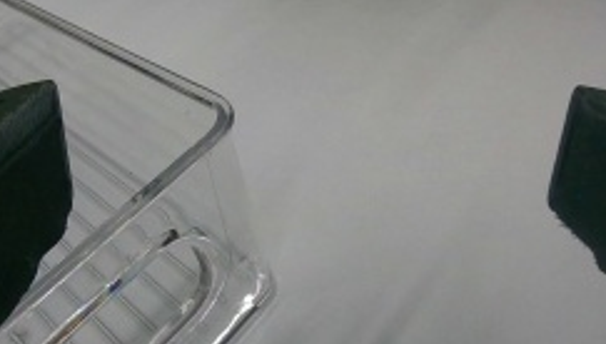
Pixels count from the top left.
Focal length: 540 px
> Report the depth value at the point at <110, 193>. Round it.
approx. 21 cm
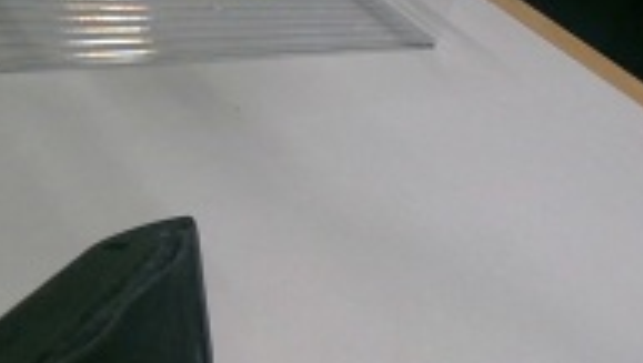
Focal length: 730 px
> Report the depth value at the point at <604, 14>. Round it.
approx. 159 cm
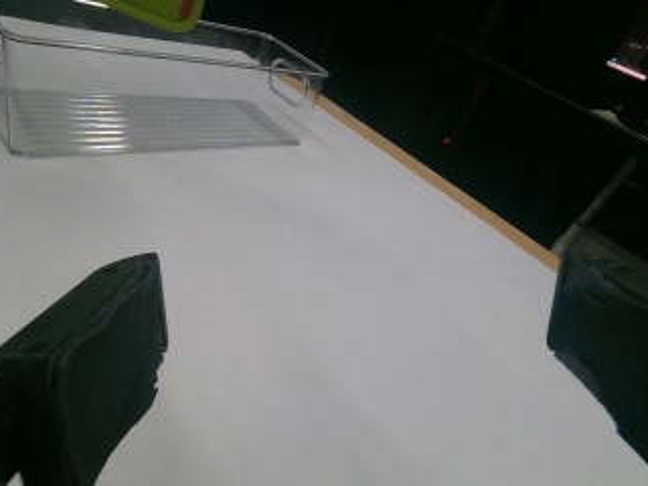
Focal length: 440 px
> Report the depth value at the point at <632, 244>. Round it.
approx. 150 cm
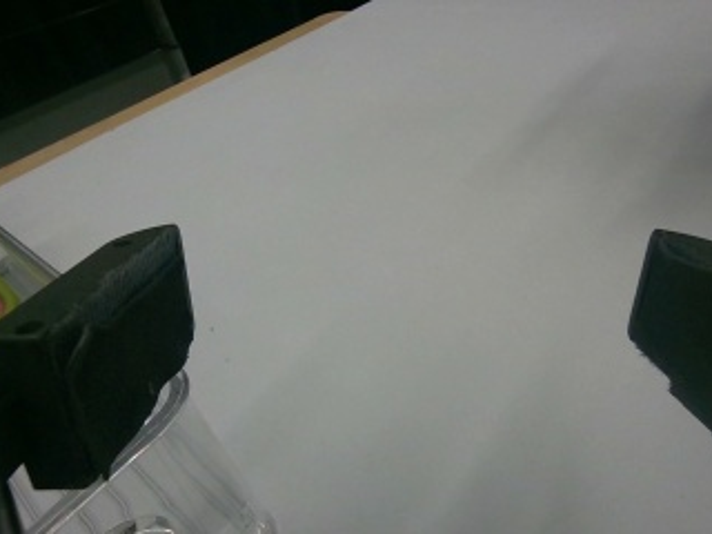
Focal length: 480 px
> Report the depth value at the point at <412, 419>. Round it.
approx. 17 cm
